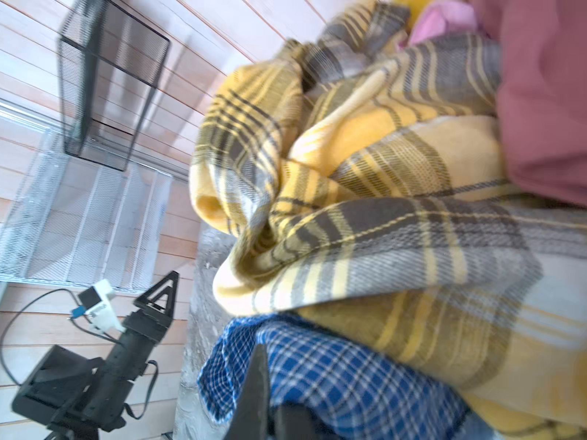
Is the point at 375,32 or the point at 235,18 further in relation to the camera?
the point at 235,18

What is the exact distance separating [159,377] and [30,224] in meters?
0.487

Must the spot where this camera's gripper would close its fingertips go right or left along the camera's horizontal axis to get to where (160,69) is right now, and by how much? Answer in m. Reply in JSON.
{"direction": "left", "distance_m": 0.219}

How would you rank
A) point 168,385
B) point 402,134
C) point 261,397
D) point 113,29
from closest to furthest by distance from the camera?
point 261,397 → point 402,134 → point 113,29 → point 168,385

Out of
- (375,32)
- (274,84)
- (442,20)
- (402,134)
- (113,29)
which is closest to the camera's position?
(402,134)

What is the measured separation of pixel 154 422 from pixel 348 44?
0.882 m

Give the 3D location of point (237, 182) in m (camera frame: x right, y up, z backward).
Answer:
(-0.041, 0.025, -0.173)

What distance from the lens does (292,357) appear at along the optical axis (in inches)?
3.26

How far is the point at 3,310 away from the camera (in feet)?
1.599

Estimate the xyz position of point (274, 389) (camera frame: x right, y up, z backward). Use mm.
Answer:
(-6, -45, -71)

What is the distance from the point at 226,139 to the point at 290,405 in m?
0.163

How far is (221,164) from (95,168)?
0.642 m

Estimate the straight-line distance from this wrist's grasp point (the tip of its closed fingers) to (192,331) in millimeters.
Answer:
645

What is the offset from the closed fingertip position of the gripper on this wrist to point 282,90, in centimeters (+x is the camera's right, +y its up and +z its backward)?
(0.1, 14.5, -10.0)

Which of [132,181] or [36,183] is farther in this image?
[132,181]

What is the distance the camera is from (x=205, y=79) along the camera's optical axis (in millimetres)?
536

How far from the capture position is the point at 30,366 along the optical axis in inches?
19.74

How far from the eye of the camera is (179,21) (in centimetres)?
42.8

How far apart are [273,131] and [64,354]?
39.4 cm

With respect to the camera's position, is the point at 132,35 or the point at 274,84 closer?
the point at 274,84

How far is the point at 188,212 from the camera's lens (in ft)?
2.772

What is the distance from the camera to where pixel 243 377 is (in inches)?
5.11

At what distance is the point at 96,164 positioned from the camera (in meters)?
0.605

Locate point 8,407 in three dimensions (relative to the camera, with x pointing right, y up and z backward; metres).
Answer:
(-0.601, -0.372, -0.468)

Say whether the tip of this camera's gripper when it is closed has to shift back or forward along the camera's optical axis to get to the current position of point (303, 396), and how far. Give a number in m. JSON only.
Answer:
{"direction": "back", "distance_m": 0.026}

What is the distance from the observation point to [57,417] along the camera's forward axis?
0.284m

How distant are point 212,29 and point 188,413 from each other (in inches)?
29.82
